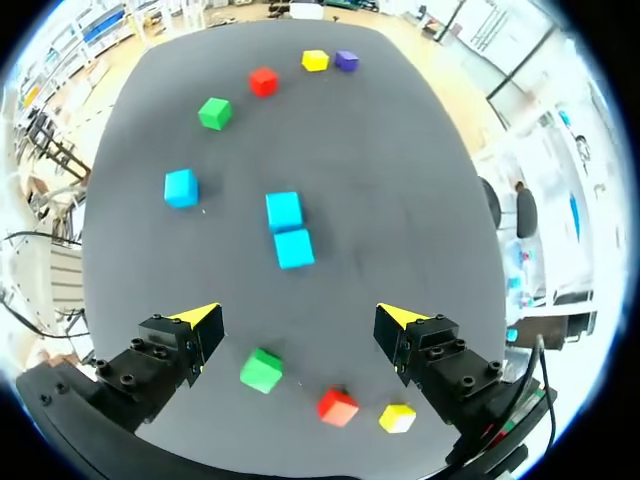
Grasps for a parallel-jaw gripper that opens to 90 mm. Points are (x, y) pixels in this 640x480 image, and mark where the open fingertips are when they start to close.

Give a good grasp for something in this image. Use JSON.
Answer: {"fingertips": [[239, 353], [284, 378]]}

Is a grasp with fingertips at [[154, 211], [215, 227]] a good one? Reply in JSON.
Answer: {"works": false, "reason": "slips"}

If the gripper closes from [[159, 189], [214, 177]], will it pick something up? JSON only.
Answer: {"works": true}

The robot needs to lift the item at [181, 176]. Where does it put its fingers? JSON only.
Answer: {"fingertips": [[157, 186], [216, 198]]}

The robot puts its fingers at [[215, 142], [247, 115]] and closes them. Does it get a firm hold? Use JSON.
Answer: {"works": false, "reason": "misses"}

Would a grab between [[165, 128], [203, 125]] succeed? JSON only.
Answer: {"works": false, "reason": "finger_hits_object"}

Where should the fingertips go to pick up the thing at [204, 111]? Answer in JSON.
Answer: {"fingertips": [[204, 133], [236, 108]]}

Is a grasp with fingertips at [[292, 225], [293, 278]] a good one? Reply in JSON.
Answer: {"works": false, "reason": "blocked"}

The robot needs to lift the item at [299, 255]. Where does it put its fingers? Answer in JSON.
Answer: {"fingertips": [[266, 257], [318, 246]]}

